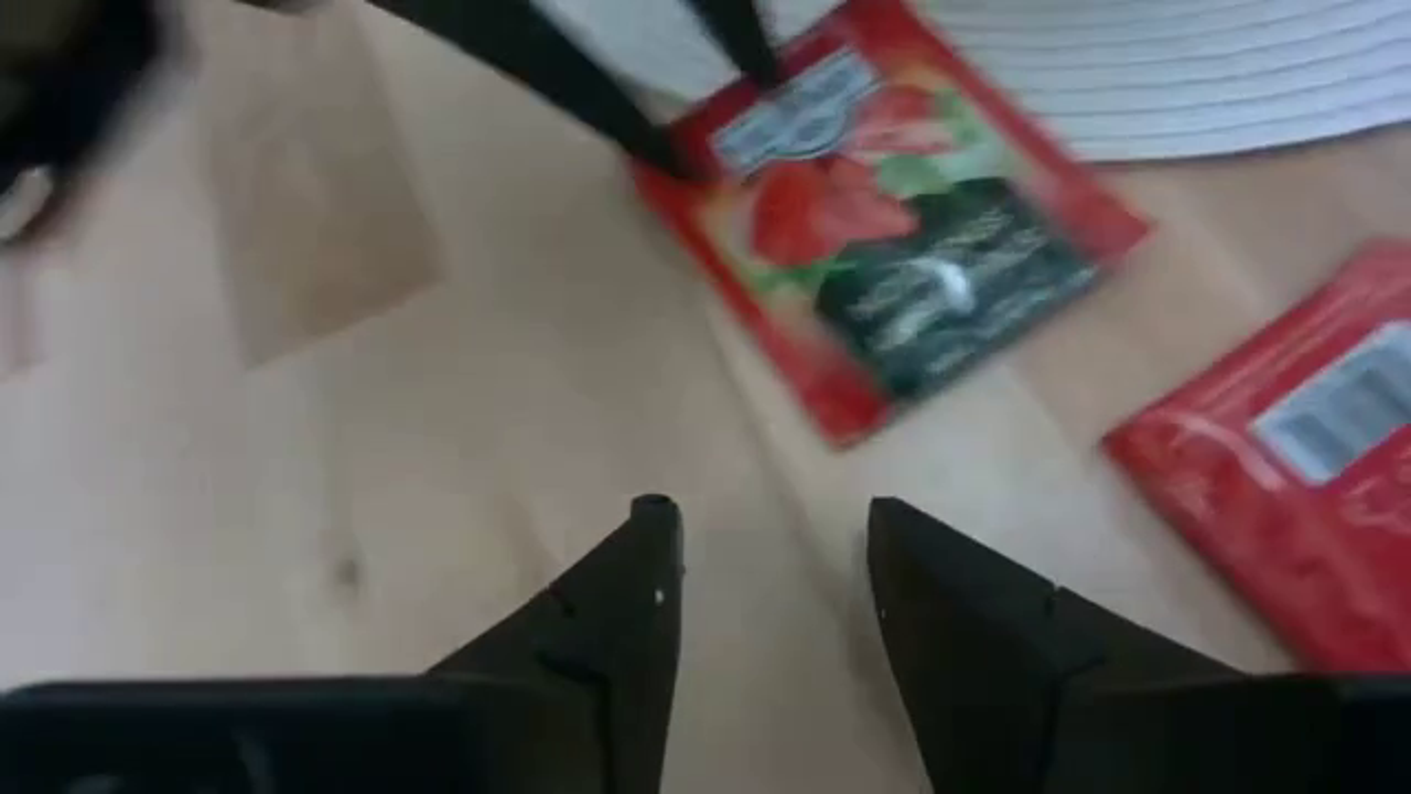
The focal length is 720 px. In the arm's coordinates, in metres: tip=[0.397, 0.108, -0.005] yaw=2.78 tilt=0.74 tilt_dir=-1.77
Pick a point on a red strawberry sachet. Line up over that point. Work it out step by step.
Red strawberry sachet: pixel (894, 228)
Spot straight below the gripper: (780, 533)
Error right in the picture ~ 0.024 m
Error up in the picture ~ 0.055 m
Picture right, in the arm's axes = (cos(yaw), sin(yaw)) = (cos(2.78), sin(2.78)) = (-0.935, 0.354)
Picture up, in the arm's axes = (-sin(yaw), cos(yaw)) = (-0.354, -0.935)
Move = error right * picture right + error up * picture up = 0.024 * (-0.935, 0.354) + 0.055 * (-0.354, -0.935) = (-0.042, -0.043) m
Target = tip + move = (0.397, 0.108) + (-0.042, -0.043) = (0.355, 0.065) m
Distance to move = sqrt((-0.042)**2 + (-0.043)**2) = 0.060 m
Lined up before moving (within 0.02 m)? 0.060 >= 0.02, so no
